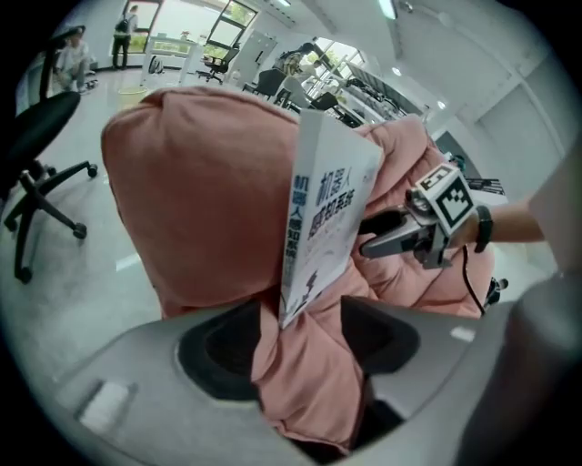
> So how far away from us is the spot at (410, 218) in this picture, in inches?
6.7
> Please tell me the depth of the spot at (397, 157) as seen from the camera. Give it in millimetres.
269
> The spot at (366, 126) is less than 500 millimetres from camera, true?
Yes
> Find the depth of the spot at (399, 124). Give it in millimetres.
255
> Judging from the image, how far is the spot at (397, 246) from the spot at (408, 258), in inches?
10.7
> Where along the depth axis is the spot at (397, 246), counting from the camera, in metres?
0.169
